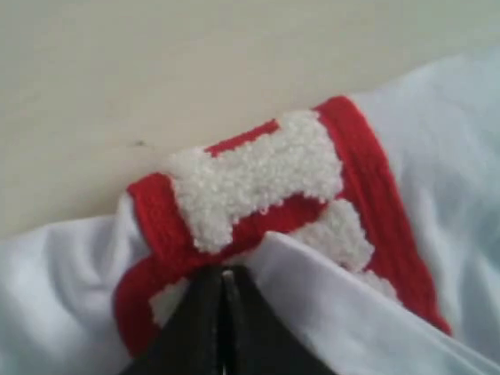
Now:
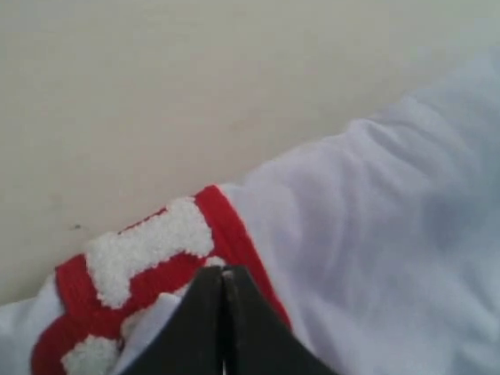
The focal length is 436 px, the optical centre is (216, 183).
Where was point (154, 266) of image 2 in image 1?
[264, 212]
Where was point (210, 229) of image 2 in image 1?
[341, 163]
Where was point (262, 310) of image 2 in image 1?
on the gripper
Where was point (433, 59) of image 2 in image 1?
out of view
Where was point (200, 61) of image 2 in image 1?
out of view
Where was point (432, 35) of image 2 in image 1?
out of view
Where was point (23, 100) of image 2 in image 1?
out of view
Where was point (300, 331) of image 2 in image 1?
[444, 307]
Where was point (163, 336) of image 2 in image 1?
on the gripper
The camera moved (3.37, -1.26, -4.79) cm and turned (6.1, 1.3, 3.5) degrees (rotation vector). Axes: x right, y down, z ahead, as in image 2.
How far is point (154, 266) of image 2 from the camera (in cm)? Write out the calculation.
Match in image 1: (264, 212)
Lens distortion: small
With the camera's turn undone = (264, 212) rotated by (-6.1, -1.3, -3.5) degrees = (258, 256)
Disparity in x = 258 − 154 = 104 px
Pixels from centre = 258 − 216 = 42 px
Depth = (focal length × move right − pixels from centre × move ahead) ÷ disparity = (436 × 3.37 − 42 × (-4.79)) ÷ 104 = (1469.32 − (-201.18)) ÷ 104 = 1670.5 ÷ 104 = 16.1 cm
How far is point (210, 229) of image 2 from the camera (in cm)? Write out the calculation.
Match in image 1: (341, 163)
Lens distortion: small
With the camera's turn undone = (341, 163) rotated by (-6.1, -1.3, -3.5) degrees = (330, 202)
Disparity in x = 330 − 210 = 120 px
Pixels from centre = 330 − 216 = 114 px
Depth = (focal length × move right − pixels from centre × move ahead) ÷ disparity = (436 × 3.37 − 114 × (-4.79)) ÷ 120 = (1469.32 − (-546.06)) ÷ 120 = 2015.38 ÷ 120 = 16.8 cm
